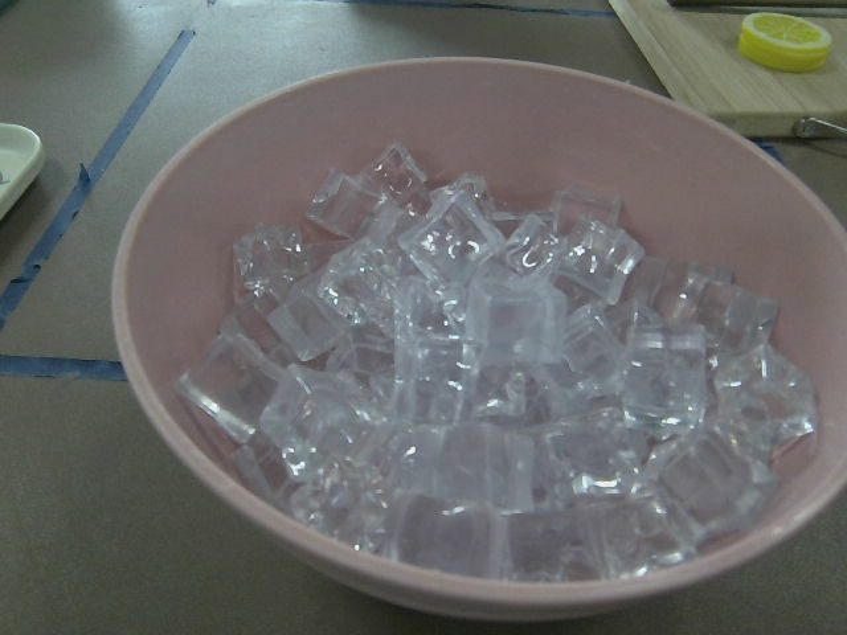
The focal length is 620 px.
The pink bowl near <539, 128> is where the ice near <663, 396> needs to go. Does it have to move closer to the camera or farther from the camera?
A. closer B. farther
B. farther
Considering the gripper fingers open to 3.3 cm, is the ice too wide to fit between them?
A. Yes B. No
B. No
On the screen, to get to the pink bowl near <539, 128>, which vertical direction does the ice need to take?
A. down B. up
B. up
